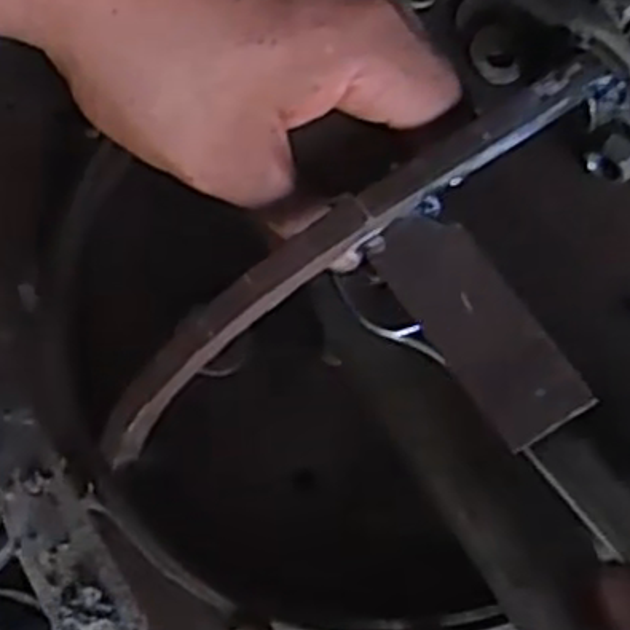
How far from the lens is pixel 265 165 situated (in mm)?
298

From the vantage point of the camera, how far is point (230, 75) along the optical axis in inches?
11.00

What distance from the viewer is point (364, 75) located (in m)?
0.29

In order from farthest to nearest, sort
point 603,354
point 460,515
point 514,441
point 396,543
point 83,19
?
point 603,354 → point 396,543 → point 460,515 → point 514,441 → point 83,19

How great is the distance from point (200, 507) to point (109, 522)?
0.103ft

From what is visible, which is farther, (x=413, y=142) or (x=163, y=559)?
(x=163, y=559)

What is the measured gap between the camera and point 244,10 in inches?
10.84

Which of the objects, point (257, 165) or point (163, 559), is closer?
point (257, 165)

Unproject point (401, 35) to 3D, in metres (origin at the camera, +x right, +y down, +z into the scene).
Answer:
(0.023, -0.074, 0.295)

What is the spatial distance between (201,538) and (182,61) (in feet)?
0.52

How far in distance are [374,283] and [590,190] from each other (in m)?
0.14

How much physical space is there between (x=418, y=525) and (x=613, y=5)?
0.18m

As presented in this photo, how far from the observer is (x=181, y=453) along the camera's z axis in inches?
14.72

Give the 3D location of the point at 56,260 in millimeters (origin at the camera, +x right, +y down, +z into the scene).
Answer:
(-95, -20, 401)

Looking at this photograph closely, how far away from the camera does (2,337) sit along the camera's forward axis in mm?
388

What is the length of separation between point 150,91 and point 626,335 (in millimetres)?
221

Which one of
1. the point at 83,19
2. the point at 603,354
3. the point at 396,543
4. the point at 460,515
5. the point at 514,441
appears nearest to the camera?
the point at 83,19

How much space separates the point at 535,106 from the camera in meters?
0.30

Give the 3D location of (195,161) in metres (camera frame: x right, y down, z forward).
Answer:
(-0.032, -0.040, 0.290)

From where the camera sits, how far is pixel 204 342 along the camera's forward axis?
0.30m

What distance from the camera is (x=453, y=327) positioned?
0.30 m

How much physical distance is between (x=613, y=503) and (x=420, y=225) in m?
0.09

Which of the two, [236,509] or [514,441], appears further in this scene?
[236,509]
